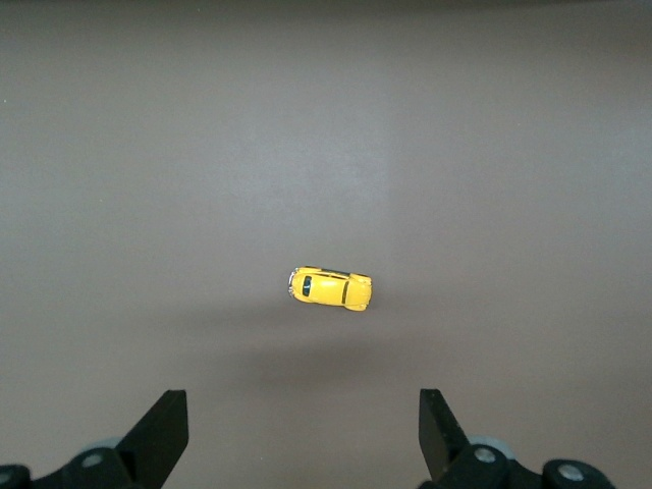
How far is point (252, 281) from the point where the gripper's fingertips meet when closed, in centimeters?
38.1

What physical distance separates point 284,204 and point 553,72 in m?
0.41

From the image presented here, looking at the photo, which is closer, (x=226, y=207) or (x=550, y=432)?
(x=226, y=207)

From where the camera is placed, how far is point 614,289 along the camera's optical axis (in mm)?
558

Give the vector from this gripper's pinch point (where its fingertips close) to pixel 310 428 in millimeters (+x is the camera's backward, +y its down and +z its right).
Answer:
(-381, 187, -16)

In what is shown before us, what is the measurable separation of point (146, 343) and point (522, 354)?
1.708 feet

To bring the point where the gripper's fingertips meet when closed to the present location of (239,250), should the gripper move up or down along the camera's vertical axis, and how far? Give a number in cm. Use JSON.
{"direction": "up", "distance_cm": 6.1}

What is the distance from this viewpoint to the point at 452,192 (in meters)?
0.54

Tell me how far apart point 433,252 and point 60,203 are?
50.2 cm

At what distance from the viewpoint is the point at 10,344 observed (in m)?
0.52

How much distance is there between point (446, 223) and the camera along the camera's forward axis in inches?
21.33

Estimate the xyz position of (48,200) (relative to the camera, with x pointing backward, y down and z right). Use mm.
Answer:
(-514, -64, -369)

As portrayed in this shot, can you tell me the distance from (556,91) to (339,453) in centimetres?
58.7

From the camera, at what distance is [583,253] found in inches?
21.78

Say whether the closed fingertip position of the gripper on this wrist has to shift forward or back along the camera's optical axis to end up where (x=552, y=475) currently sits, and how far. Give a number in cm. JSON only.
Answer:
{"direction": "back", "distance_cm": 6.9}

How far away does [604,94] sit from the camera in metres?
0.54

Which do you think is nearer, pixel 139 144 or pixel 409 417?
pixel 139 144

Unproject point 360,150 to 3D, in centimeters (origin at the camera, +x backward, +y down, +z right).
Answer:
(-53.2, -13.3, 4.2)

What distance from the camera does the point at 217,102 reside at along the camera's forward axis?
0.52m

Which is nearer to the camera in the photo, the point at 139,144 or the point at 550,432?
the point at 139,144

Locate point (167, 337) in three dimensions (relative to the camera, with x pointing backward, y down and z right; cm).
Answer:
(-53.0, 12.0, -21.8)

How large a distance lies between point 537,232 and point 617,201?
125 mm

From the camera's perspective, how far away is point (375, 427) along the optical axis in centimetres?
55.0

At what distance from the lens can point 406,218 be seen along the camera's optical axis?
539 mm

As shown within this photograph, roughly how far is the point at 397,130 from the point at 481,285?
243 mm
